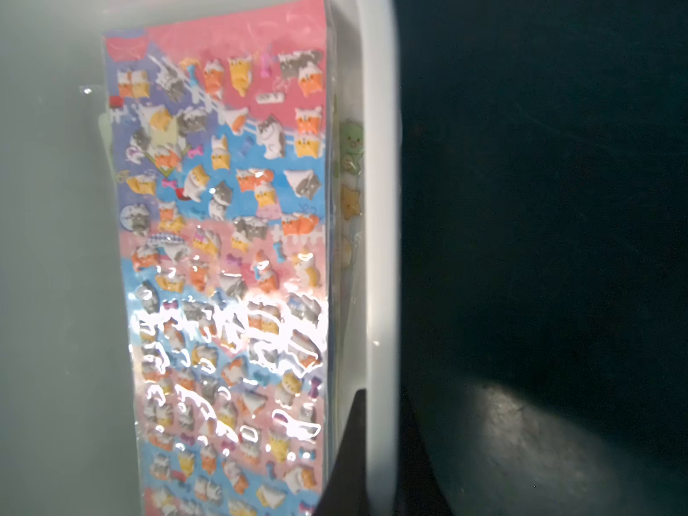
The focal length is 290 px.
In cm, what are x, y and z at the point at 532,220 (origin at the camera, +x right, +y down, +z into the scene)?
(7.6, -1.4, 11.0)

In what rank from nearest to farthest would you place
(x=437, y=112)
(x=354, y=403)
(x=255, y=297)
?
(x=354, y=403) < (x=255, y=297) < (x=437, y=112)

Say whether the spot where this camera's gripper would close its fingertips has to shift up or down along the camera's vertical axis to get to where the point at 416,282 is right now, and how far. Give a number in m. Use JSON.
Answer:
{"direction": "up", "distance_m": 0.037}

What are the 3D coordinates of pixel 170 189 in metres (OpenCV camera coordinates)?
(-0.063, -0.023, 0.110)

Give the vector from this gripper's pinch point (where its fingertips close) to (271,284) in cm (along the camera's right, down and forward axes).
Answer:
(-3.8, -4.0, 1.1)

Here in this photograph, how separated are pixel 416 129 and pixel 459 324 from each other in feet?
0.289

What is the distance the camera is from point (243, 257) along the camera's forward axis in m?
0.106

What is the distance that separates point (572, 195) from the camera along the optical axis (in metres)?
0.102

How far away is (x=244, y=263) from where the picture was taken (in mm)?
107

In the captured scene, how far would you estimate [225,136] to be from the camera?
0.324 feet

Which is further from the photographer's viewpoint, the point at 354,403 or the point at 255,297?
the point at 255,297

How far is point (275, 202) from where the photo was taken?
3.85 inches

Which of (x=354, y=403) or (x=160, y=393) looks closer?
(x=354, y=403)

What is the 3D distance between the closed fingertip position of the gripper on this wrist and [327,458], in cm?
3.8

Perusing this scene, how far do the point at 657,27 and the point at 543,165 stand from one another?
51 mm

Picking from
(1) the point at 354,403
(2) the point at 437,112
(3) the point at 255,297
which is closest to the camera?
(1) the point at 354,403

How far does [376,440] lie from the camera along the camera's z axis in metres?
0.063

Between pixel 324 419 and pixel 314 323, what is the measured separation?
0.124 feet

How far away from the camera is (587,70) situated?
98 mm

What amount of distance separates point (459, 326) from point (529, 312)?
1.14 inches

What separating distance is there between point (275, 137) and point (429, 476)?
95 mm

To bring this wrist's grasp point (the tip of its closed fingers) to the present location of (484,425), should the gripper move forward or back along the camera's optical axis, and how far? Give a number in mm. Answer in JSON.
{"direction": "forward", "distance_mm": 28}

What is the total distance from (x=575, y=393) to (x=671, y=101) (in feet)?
0.326

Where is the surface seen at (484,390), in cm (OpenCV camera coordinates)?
(6.1, 5.4, 12.3)

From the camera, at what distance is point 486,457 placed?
0.123 m

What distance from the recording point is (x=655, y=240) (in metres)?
0.089

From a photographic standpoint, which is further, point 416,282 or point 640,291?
point 416,282
